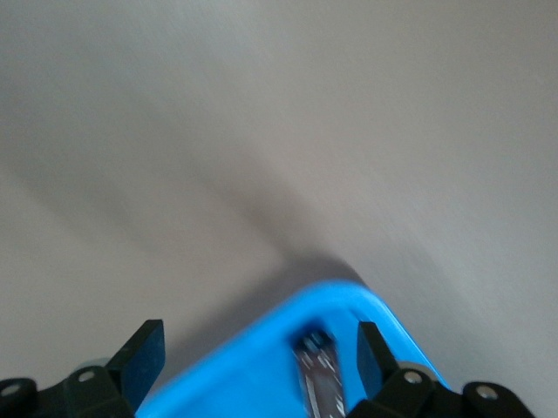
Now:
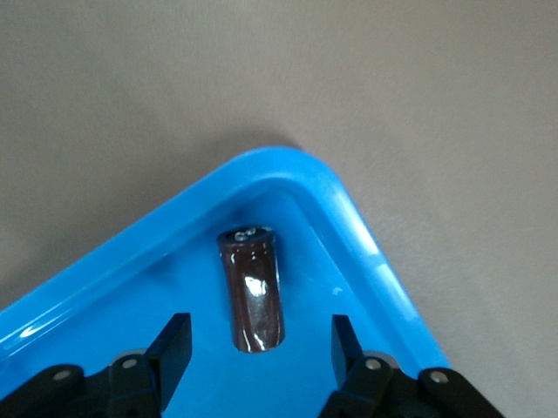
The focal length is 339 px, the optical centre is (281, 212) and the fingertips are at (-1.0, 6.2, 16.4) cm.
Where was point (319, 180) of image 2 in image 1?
[367, 301]
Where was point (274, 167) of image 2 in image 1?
[333, 296]
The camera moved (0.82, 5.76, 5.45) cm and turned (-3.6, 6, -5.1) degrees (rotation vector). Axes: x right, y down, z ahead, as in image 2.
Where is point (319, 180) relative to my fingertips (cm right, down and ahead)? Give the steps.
In image 1: (367, 301)
Lens distortion: small
Without the rotation = (367, 301) rotated by (3.6, -6, 5.1) degrees = (322, 283)
Shift in y = 283 - 180 = 103 px
Pixels from centre = 283 - 212 = 71 px
Depth = (focal length × move down - pixels from centre × move ahead) / shift = (339 × 5.76 - 71 × 5.45) / 103 = (1952.64 - 386.95) / 103 = 1565.69 / 103 = 15.2 cm
Right of the camera = (x - centre x) × depth / focal length = (319 - 281) × 15.2 / 339 = 1.7 cm
Down from the camera = (y - centre y) × depth / focal length = (180 - 212) × 15.2 / 339 = -1.4 cm
Offset = (right, down, depth) - fingertips = (1.7, -1.4, 15.2) - (-1.0, 6.2, 16.4) = (2.7, -7.6, -1.2) cm
Between the fingers? no
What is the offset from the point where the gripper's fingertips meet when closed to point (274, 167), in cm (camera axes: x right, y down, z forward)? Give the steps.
In image 1: (333, 296)
Lens distortion: small
Without the rotation = (333, 296) rotated by (3.6, -6, 5.1) degrees = (290, 276)
Shift in y = 276 - 167 = 109 px
Pixels from centre = 276 - 212 = 64 px
Depth = (focal length × move down - pixels from centre × move ahead) / shift = (339 × 5.76 - 64 × 5.45) / 109 = (1952.64 - 348.8) / 109 = 1603.84 / 109 = 14.7 cm
Right of the camera = (x - centre x) × depth / focal length = (274 - 281) × 14.7 / 339 = -0.3 cm
Down from the camera = (y - centre y) × depth / focal length = (167 - 212) × 14.7 / 339 = -2.0 cm
Offset = (right, down, depth) - fingertips = (-0.3, -2.0, 14.7) - (-1.0, 6.2, 16.4) = (0.7, -8.2, -1.7) cm
Between the fingers? no
